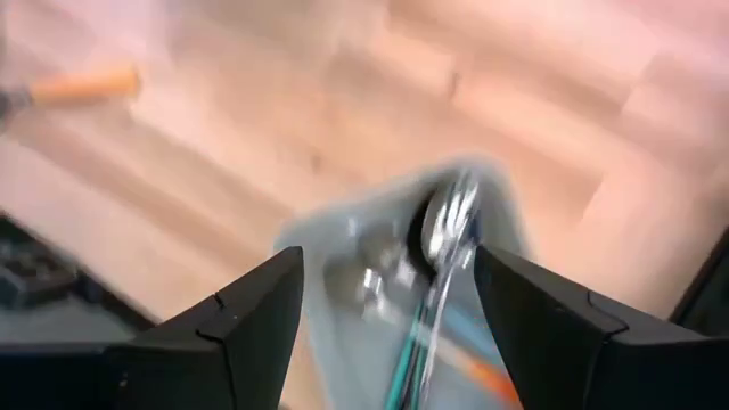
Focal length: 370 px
Input: What depth does the camera see point <243, 25> at in inches? Just the number.
Output: 12
Input: What's farther from the viewpoint: point <514, 324> or point <358, 388>?
Output: point <358, 388>
Input: Tell me the distance between the camera and point <317, 80>. (Unit: inches) Just the number.
Output: 11
Input: Could you estimate how far point <251, 97> is from the camera in inches? Just the number.
Output: 12
Input: How far away from the viewer does point <491, 201> sit in inches? Just the number.
Output: 10
Input: So how far is point <575, 388> from point <243, 25> in inches? Just the number.
Output: 13
Input: Kindly provide the distance between point <251, 97> and point <358, 388>. (Unit: inches) Just the number.
Output: 10
